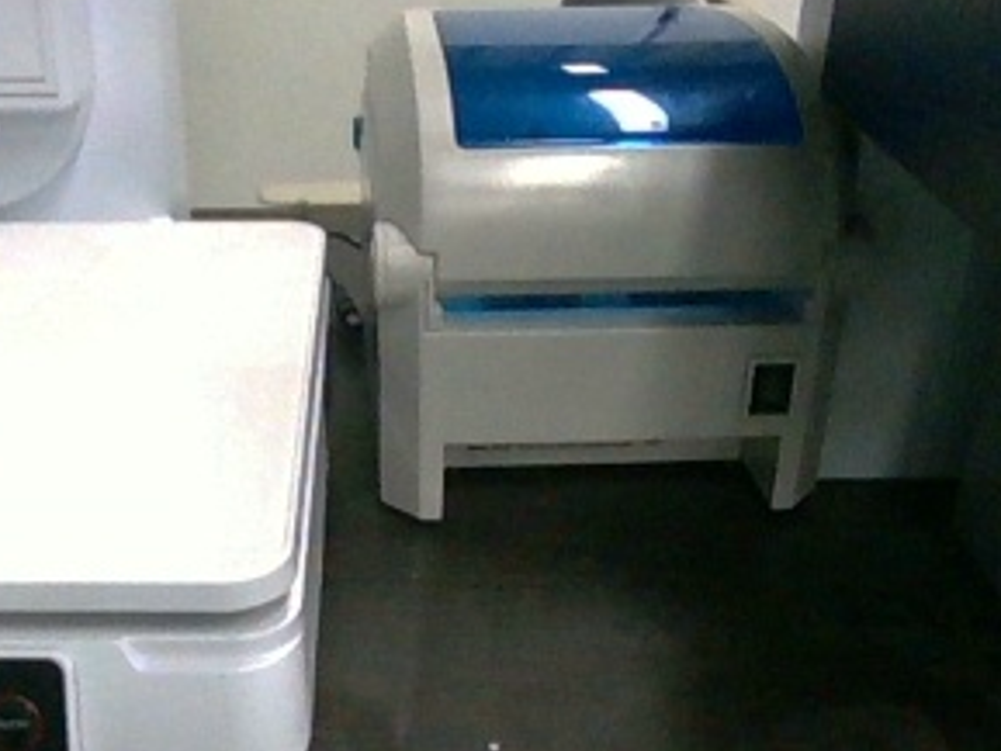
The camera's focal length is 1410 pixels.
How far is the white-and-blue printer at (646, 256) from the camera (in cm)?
50.3
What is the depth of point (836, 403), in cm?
54.9
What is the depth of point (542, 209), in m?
0.491
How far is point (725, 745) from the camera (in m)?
0.438
